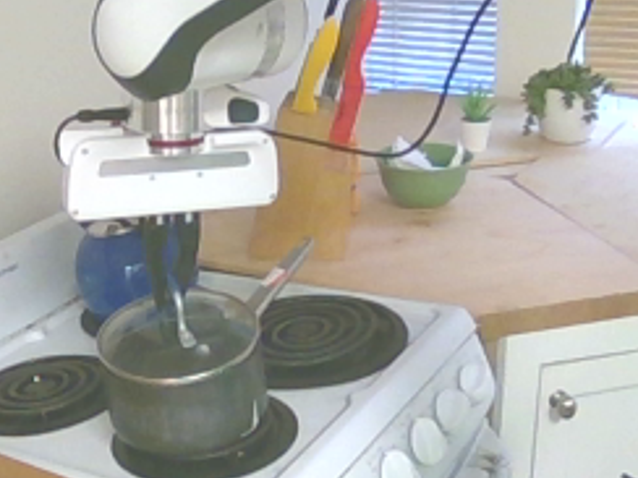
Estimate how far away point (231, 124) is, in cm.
92.5
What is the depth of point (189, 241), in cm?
97.7
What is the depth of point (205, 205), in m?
0.961
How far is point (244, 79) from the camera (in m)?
0.830
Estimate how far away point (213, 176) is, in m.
0.954
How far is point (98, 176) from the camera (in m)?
0.927
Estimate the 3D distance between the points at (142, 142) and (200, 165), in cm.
5.9
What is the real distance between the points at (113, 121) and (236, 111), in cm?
10.9
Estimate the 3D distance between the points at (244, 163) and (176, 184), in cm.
6.7
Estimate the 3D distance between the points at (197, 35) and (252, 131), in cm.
21.9
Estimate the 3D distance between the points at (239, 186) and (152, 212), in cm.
8.4
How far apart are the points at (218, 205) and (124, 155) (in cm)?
10.2
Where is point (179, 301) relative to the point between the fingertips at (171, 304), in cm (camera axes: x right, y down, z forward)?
0.8, -0.2, -1.1
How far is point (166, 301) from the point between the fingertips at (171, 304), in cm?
1.6
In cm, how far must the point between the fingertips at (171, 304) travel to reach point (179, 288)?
2.3
